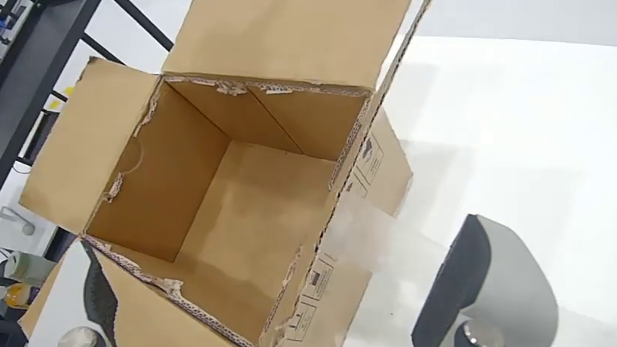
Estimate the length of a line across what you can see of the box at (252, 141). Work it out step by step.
Physical span ≈ 41.6 cm
Edge pixels: (183, 22), (353, 315)
Apparent span = √((353 - 183)² + (315 - 22)²) = 339 px
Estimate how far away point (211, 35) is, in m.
0.43
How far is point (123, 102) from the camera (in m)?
0.48
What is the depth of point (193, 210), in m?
0.57
